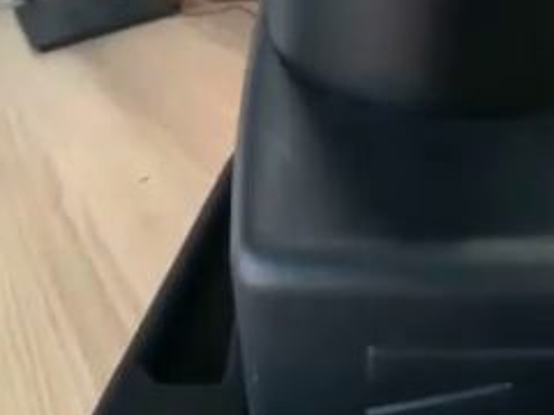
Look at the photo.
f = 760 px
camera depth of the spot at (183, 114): 62.0 centimetres
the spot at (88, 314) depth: 42.1 centimetres
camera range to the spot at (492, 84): 6.4 centimetres
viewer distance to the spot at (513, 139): 6.4 centimetres
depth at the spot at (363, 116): 6.7 centimetres
